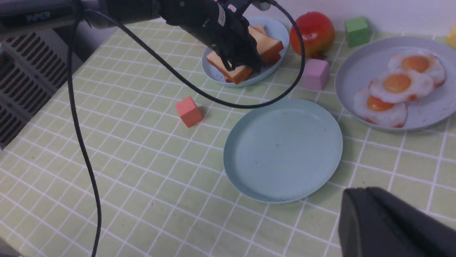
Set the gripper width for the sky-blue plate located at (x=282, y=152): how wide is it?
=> about 18.5 centimetres
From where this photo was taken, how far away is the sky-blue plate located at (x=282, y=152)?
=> about 50.8 centimetres
